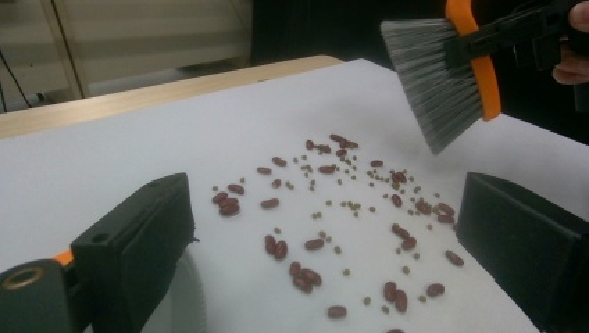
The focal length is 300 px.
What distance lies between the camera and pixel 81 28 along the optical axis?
3.821ft

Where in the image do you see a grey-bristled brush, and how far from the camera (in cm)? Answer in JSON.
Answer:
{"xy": [434, 77], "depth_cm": 28.4}

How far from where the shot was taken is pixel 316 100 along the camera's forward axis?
17.94 inches

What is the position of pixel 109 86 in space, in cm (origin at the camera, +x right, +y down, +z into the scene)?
(-83.8, -36.2, 135.1)

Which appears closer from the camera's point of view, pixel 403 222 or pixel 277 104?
pixel 403 222

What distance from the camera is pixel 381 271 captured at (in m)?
0.227

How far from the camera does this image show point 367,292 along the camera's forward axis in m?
0.212

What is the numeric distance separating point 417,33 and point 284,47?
4.246 ft

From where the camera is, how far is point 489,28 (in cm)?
25.3

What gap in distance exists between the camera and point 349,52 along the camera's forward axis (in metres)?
1.179

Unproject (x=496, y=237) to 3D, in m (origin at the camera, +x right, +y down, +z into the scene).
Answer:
(0.052, 0.018, 0.077)

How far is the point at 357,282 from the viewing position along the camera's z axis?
21.8 centimetres

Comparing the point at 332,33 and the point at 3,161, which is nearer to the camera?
the point at 3,161

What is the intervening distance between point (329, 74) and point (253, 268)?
0.428 meters

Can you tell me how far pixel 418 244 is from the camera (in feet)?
0.831

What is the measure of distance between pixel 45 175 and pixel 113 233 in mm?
269
